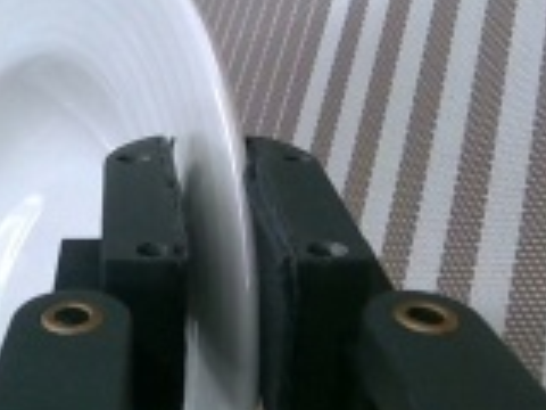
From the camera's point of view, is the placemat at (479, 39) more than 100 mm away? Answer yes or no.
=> Yes.
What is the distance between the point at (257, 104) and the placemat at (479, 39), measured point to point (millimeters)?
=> 111
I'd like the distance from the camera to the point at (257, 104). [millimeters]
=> 340
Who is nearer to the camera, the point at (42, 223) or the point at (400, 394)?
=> point at (400, 394)
